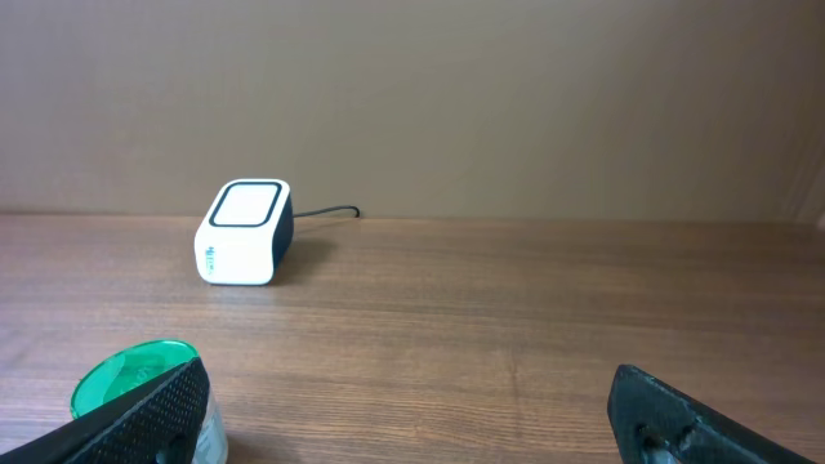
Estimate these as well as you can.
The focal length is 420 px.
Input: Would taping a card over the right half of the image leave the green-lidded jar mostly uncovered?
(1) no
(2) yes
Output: (2)
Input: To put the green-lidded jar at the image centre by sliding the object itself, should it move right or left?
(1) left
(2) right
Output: (2)
